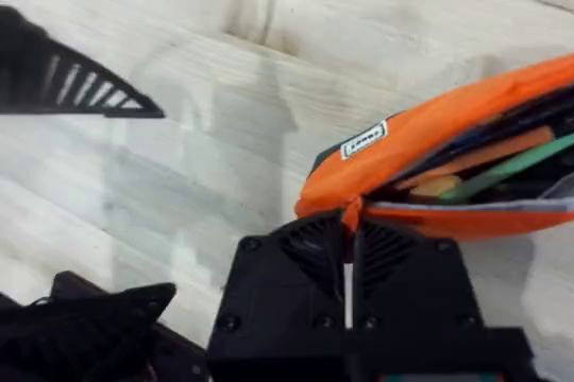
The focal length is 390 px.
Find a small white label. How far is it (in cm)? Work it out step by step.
Location: (374, 134)
Edge pixels: (341, 153), (386, 127)
Span in pixels = sqrt((386 - 341)**2 + (153 - 127)**2) = 52 px
True span ~ 3.5 cm
Depth = focal length * true span / span in pixels = 390 * 3.5 / 52 = 26.2 cm
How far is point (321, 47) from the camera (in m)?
0.323
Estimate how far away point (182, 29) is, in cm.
35.8
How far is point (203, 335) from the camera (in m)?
0.376
